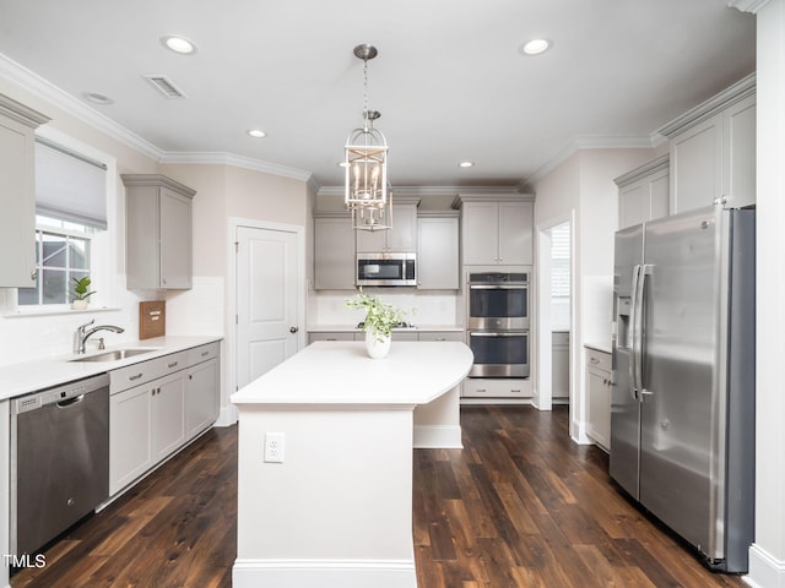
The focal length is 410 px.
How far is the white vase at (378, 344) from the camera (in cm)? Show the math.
Edge pixels: (372, 330), (372, 359)
Actual size ≈ 18.2 cm
Size in the image = 359 - 330 = 29 px
Distance = focal length × actual size / size in the image = 410 × 18.2 / 29 = 257.3 cm
